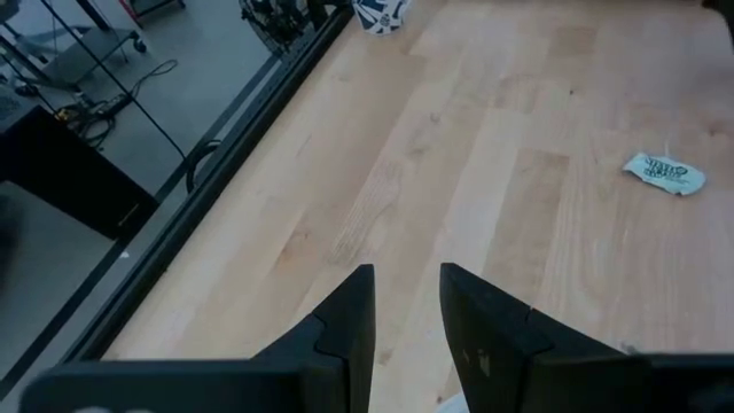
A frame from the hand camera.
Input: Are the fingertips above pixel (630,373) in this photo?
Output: Yes.
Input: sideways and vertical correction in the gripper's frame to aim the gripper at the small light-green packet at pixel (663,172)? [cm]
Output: Move 24.9 cm right and 2.4 cm down.
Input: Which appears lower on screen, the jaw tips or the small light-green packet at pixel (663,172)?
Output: In the frame, the jaw tips appear lower than the small light-green packet at pixel (663,172).
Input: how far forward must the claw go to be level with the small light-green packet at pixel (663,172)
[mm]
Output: Something like 222 mm.
